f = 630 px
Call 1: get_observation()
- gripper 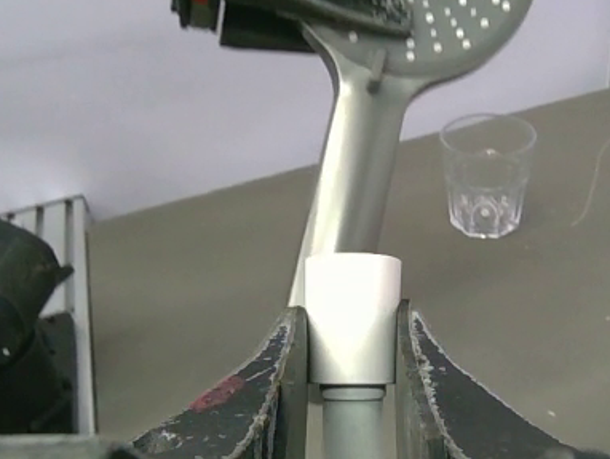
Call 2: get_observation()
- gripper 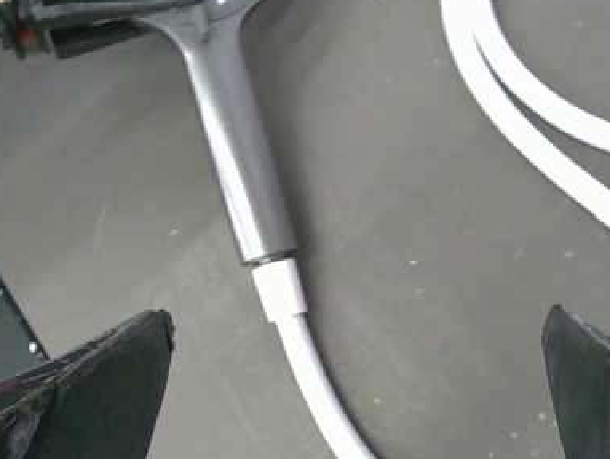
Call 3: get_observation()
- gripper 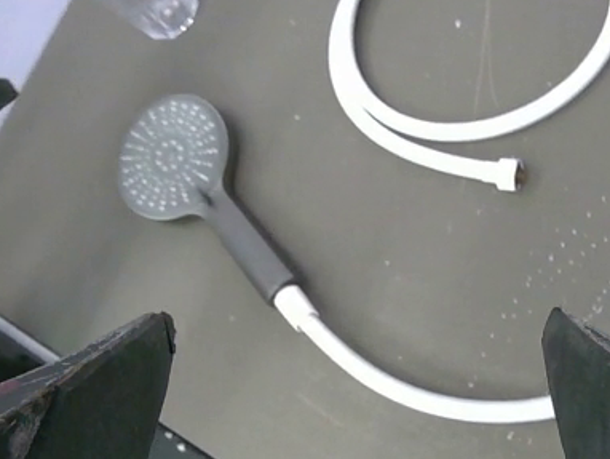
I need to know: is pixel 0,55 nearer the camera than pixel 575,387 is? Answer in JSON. {"answer": false}
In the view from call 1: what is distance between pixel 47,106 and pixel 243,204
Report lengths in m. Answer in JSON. {"answer_m": 0.219}
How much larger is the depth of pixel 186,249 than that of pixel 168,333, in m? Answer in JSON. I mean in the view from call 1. {"answer_m": 0.097}
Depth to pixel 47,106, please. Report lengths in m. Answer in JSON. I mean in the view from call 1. {"answer_m": 0.662}
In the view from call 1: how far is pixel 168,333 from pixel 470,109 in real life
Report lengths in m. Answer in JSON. {"answer_m": 0.490}
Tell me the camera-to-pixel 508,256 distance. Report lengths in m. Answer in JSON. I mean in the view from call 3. {"answer_m": 0.427}
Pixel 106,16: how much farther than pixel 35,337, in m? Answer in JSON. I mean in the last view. {"answer_m": 0.120}
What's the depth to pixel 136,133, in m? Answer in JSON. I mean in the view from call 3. {"answer_m": 0.627}
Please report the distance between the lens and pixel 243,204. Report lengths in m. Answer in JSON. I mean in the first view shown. {"answer_m": 0.666}
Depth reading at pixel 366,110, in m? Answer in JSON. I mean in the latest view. {"answer_m": 0.514}
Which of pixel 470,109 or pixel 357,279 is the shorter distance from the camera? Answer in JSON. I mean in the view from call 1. {"answer": "pixel 357,279"}
